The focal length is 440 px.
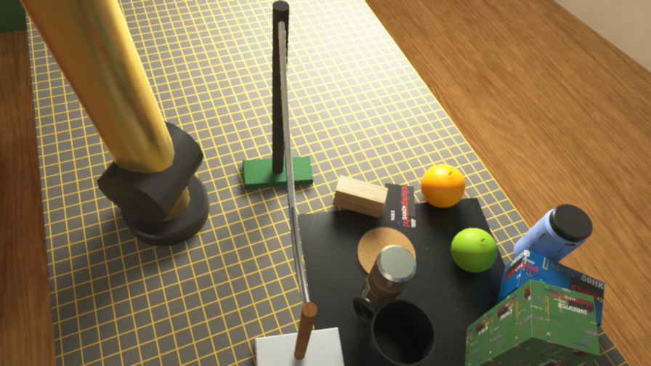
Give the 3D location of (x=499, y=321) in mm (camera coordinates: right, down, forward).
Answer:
(223, 177, 562)

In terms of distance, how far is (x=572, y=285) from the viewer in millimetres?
651

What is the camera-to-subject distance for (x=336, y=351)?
0.62 meters

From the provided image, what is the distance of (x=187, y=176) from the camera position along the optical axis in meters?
0.63

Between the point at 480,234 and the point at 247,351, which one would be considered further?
the point at 480,234

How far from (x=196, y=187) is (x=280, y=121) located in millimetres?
186

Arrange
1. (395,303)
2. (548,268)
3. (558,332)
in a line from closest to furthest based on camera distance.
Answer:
1. (558,332)
2. (395,303)
3. (548,268)

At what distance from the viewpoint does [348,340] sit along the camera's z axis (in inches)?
25.36

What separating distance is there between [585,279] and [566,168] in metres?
1.49

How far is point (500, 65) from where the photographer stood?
91.12 inches

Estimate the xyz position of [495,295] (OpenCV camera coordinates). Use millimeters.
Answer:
(274, 182, 707)

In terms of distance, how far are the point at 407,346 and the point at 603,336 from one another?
318 millimetres

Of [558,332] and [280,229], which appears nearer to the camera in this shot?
[558,332]

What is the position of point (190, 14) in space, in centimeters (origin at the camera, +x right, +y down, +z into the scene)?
(-31.5, -39.3, 102.3)

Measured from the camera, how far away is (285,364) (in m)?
0.60

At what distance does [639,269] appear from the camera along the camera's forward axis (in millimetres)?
1707

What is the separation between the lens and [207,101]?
2.880 feet

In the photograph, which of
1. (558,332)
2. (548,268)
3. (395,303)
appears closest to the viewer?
(558,332)

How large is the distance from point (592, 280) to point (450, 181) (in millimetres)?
255

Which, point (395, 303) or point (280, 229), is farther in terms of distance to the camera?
point (280, 229)

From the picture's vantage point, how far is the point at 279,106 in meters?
0.64

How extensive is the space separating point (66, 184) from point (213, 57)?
0.40 meters

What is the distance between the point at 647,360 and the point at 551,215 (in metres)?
1.28
